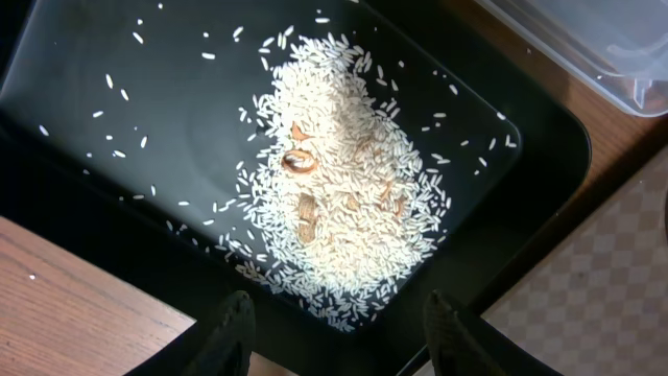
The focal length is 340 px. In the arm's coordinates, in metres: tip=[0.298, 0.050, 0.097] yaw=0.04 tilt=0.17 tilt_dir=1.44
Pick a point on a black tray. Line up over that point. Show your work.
Black tray: pixel (75, 45)
Going straight down, the gripper lands at: (330, 197)
Error right in the image ≈ -0.129 m
Error up in the image ≈ 0.079 m
Image right, in the arm's axes = (cos(yaw), sin(yaw)) = (cos(0.04), sin(0.04)) = (0.999, 0.040)
Image up, in the arm's axes = (-sin(yaw), cos(yaw)) = (-0.040, 0.999)
Move = error right · image right + error up · image up = -0.129 · (0.999, 0.040) + 0.079 · (-0.040, 0.999) = (-0.132, 0.074) m
Target = tip + move = (0.298, 0.050) + (-0.132, 0.074) = (0.166, 0.124) m
Length of the move = √((-0.132)² + 0.074²) = 0.151 m
Lined up to begin with (within 0.02 m)? 0.151 ≥ 0.02, so no
